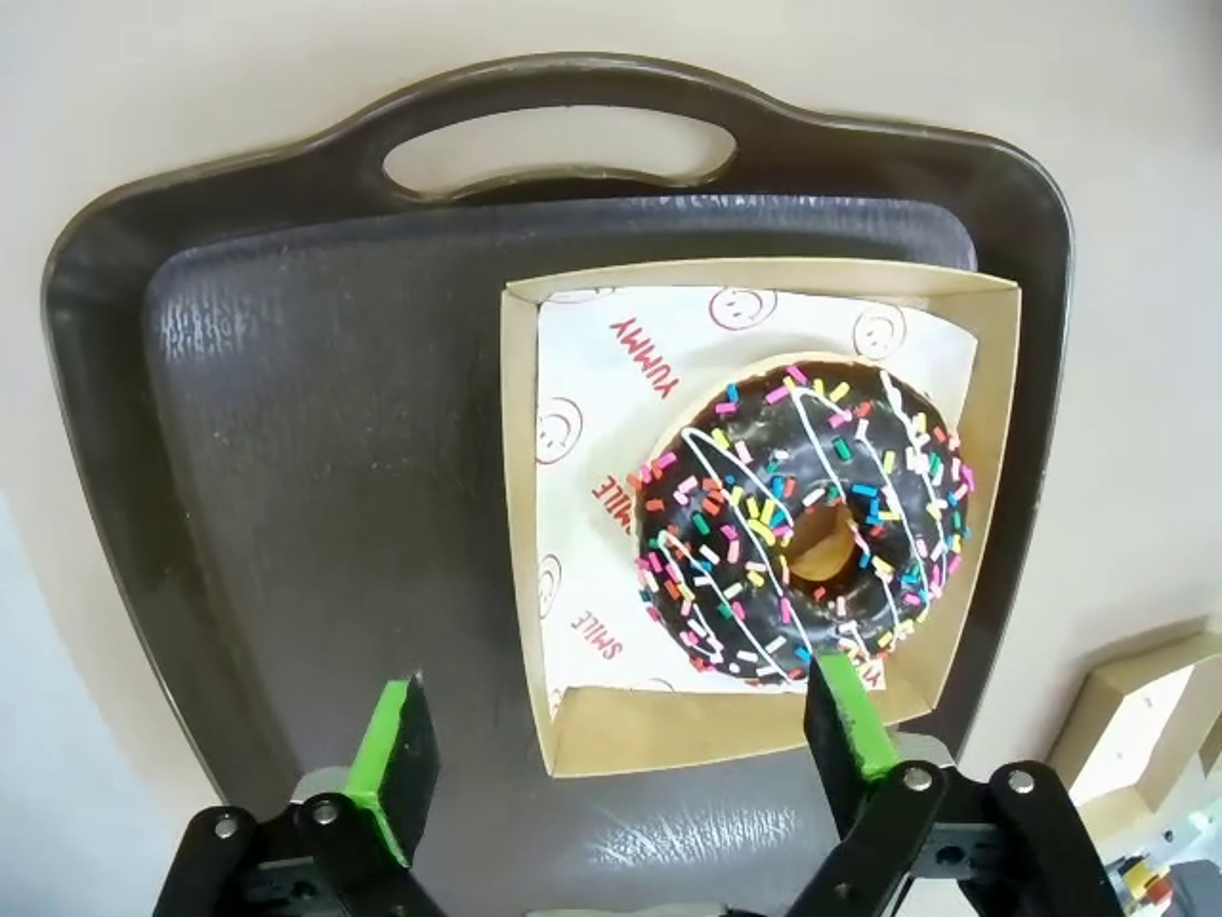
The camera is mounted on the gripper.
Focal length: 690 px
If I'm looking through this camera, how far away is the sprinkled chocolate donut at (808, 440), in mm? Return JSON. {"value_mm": 160}
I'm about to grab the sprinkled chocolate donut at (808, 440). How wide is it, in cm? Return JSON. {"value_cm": 9.1}
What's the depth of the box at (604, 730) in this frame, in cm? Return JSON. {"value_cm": 20.6}
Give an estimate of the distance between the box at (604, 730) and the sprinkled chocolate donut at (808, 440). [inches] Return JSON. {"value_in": 4.4}
